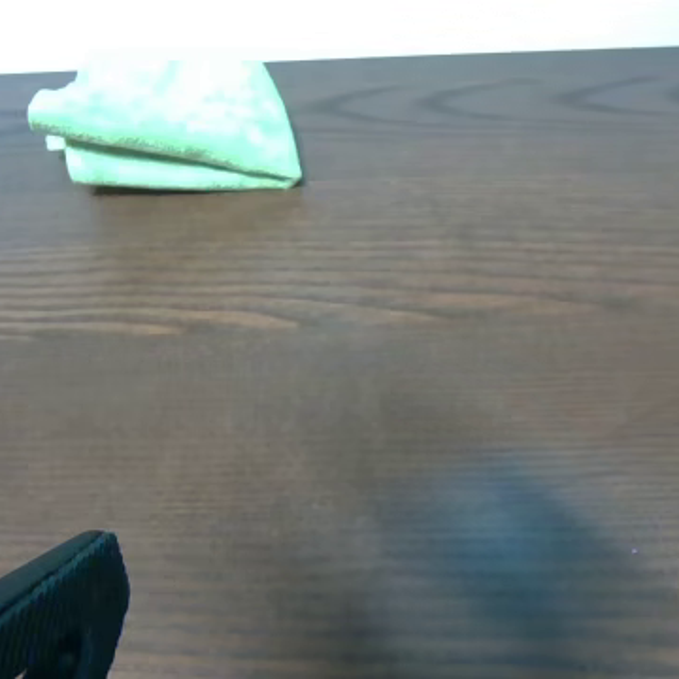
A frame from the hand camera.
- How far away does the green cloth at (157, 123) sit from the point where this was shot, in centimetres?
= 37.5
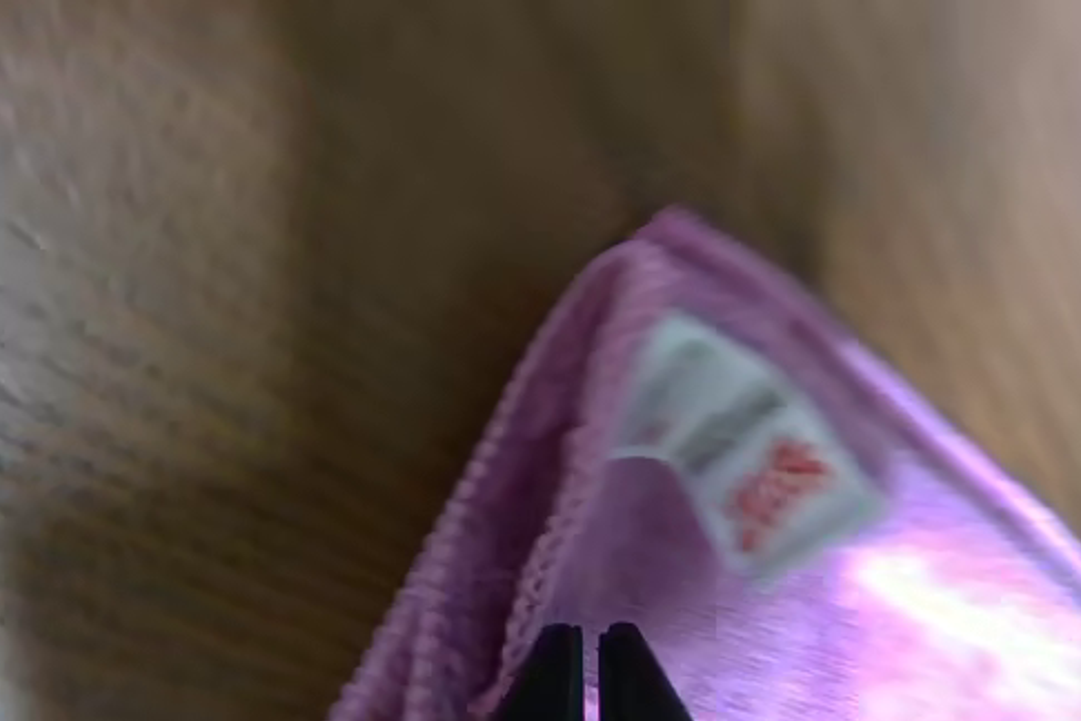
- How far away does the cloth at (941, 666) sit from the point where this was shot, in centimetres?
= 16.3
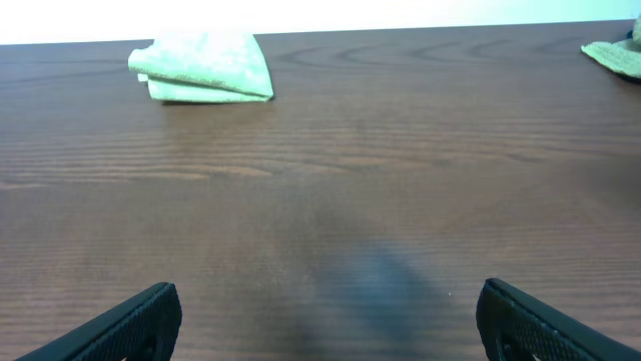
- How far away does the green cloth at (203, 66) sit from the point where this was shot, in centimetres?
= 37.8
